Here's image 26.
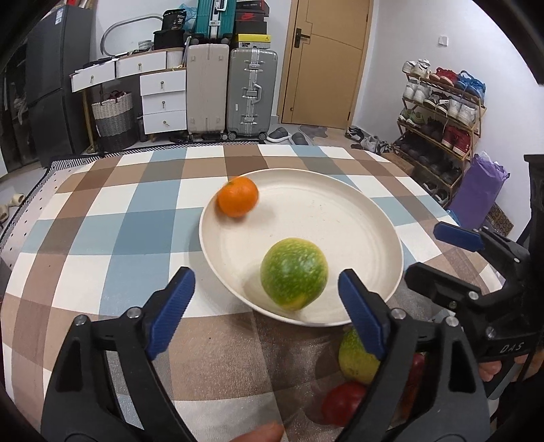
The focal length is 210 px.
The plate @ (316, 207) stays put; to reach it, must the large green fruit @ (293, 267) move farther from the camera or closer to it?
farther

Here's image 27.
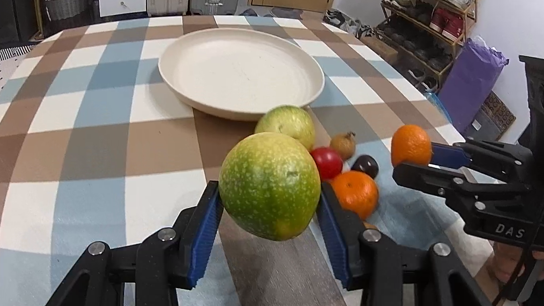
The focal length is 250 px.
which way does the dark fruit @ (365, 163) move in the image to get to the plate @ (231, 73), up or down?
up

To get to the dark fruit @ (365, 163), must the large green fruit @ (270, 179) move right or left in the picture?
right

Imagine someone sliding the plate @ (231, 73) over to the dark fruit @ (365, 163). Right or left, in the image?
right

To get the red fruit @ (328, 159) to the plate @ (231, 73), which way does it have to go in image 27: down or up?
up

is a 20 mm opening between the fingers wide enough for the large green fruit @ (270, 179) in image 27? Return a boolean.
False

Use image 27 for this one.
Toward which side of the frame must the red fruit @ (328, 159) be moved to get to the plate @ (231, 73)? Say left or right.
left

